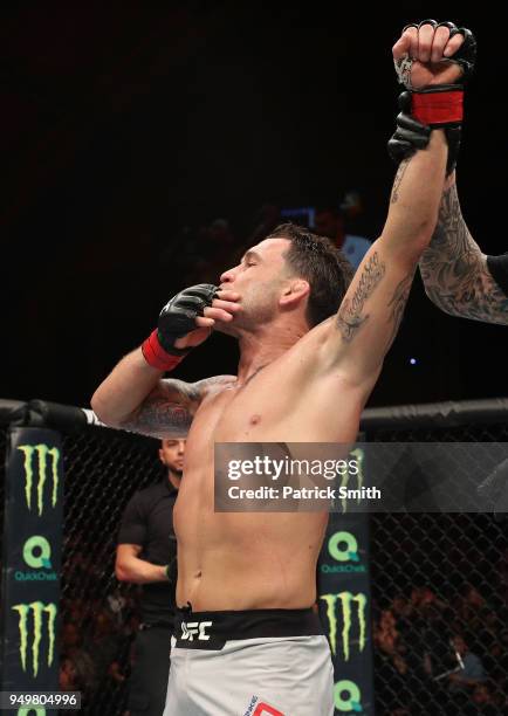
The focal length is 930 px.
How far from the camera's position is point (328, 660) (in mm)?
1685

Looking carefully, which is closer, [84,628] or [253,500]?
[253,500]

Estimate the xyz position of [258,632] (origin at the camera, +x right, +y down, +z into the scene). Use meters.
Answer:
(0.01, 0.47, 1.60)

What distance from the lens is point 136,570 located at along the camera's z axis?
3252mm

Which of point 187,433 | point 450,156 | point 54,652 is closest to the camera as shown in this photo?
point 450,156

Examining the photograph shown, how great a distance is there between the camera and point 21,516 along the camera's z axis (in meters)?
2.70

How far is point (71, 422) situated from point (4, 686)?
790 mm

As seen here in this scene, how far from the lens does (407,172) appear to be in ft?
4.99

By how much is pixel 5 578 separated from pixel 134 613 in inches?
60.0

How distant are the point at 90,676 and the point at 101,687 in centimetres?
15

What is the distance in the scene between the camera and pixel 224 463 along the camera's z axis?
175 centimetres

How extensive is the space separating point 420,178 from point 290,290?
1.62 feet

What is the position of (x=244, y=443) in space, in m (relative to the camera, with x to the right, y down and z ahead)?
(-0.02, 0.16, 1.73)

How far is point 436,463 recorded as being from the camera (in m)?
2.85

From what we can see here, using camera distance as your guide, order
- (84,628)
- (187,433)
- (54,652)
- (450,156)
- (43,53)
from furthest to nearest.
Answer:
1. (43,53)
2. (84,628)
3. (54,652)
4. (187,433)
5. (450,156)

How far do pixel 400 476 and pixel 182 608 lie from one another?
1.19 meters

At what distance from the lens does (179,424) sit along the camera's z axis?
211 cm

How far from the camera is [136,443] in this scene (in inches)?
136

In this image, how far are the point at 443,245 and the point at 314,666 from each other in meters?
0.79

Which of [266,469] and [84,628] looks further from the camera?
[84,628]

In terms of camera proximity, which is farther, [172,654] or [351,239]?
[351,239]

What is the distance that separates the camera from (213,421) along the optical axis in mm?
1842

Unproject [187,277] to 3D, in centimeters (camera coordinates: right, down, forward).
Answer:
(-47, -57, 668)
